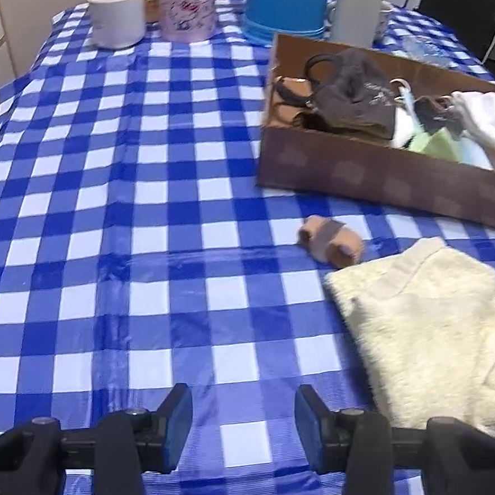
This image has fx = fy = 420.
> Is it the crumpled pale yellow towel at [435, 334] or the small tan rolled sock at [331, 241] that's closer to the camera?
The crumpled pale yellow towel.
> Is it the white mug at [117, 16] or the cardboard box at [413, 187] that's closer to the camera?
The cardboard box.
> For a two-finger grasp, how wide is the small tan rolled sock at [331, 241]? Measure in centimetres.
About 3.5 centimetres.
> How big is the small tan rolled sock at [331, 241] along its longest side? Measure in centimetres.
About 5.2 centimetres.
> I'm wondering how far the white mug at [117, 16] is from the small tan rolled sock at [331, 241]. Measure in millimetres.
About 451 millimetres.
